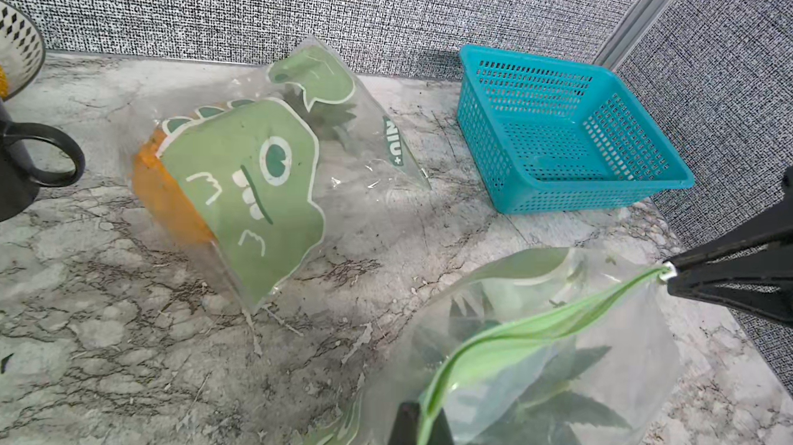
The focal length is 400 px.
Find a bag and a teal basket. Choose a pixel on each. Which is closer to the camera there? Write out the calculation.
Bag: at (272, 152), depth ≈ 37.7 cm
Teal basket: at (567, 144), depth ≈ 72.1 cm
Compare the depths: 37.7 < 72.1
Closer: bag
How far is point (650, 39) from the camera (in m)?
0.784
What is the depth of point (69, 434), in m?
0.283
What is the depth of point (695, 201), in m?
0.727
